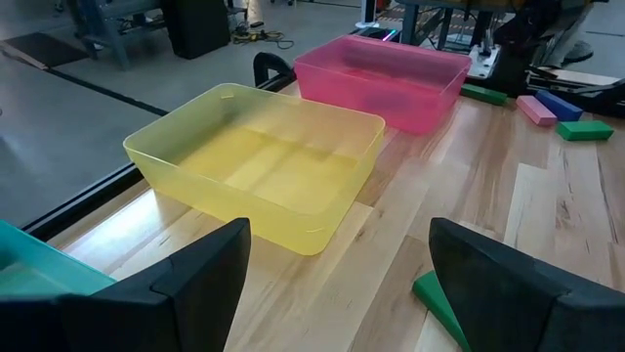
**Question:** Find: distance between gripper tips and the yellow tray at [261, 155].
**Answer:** Close to 13.5 in.

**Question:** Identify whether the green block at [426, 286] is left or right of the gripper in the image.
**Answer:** I'm going with right.

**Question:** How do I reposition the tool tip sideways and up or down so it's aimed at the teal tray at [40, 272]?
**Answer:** 10.7 in to the left and 5.1 in down to line up with the teal tray at [40, 272].

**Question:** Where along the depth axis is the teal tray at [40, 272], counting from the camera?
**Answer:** I'd say 11.7 in.

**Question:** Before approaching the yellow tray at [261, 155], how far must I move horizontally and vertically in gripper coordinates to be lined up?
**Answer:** The alignment correction needed for the yellow tray at [261, 155] in the gripper's own frame is 3.4 in to the left and 2.5 in down.

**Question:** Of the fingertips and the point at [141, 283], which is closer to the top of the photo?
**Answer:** The fingertips are closer to the top edge than the point at [141, 283].

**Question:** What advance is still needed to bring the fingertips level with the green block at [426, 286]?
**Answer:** Looks like 4.9 in.

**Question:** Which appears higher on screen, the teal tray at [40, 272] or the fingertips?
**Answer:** The fingertips are higher in the photo.

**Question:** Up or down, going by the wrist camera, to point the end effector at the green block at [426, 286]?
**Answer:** Head down to aim at the green block at [426, 286].

